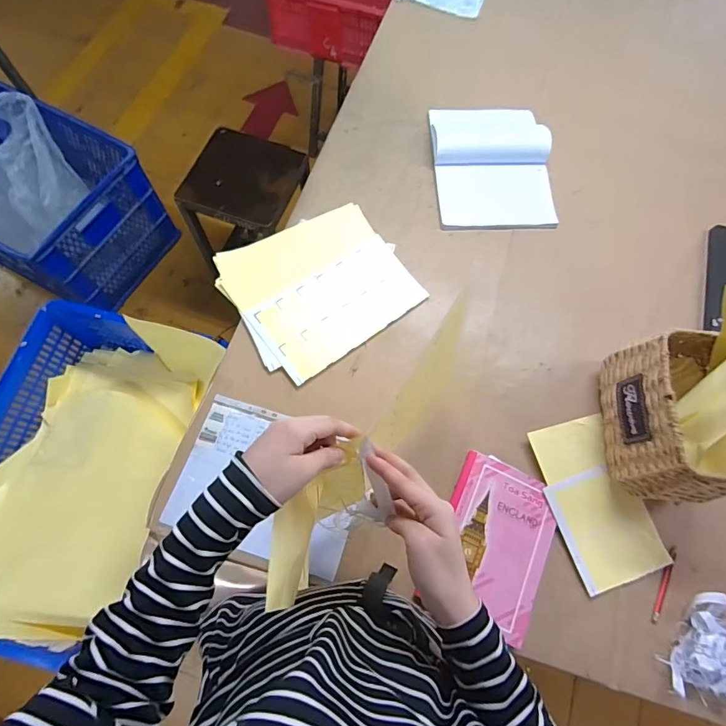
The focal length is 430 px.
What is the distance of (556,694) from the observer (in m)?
1.207

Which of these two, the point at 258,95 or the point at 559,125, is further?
the point at 258,95

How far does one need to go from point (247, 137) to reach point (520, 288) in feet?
2.985

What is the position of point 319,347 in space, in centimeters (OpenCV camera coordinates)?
(-7.9, -2.9, 79.5)

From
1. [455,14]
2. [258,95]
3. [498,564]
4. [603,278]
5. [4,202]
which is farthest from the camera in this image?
[258,95]

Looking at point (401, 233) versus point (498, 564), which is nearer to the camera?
point (498, 564)

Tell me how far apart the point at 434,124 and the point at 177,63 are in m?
1.270

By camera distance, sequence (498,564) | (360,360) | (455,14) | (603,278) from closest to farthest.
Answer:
1. (498,564)
2. (360,360)
3. (603,278)
4. (455,14)

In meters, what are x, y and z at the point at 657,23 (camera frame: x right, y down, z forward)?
(0.752, -0.867, 1.101)

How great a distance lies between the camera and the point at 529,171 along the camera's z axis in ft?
3.086

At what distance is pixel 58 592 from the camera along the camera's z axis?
2.456 ft

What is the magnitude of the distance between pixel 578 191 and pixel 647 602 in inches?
32.09

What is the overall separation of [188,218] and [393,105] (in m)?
0.643

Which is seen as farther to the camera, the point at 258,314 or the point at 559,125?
the point at 559,125

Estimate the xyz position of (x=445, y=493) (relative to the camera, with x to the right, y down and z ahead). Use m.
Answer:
(0.141, 0.221, 0.723)

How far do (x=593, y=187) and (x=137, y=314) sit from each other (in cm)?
145.3

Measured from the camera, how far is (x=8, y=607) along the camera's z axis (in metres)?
0.715

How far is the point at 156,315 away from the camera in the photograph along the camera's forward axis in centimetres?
154.4

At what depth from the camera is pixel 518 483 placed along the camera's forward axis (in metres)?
0.710

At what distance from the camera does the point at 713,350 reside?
2.192 feet

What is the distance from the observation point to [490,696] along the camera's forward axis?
0.334 meters

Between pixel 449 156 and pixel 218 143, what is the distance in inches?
27.50

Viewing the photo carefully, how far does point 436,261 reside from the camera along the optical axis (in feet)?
2.863
